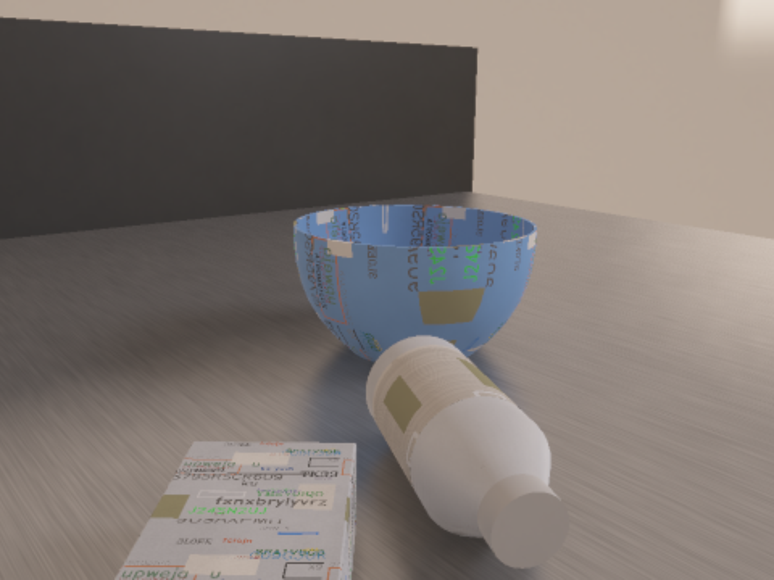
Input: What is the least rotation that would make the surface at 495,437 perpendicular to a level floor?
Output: 60 degrees.
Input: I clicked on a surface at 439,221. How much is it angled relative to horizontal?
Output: 87 degrees.
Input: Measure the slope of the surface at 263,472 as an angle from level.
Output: 0 degrees.
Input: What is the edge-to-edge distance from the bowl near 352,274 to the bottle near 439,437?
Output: 6.4 cm.
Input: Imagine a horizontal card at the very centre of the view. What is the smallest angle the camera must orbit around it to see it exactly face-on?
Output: 75 degrees.
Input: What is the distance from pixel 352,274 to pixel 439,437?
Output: 17.8 cm.
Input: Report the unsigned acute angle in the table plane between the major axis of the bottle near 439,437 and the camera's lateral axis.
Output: 75 degrees.
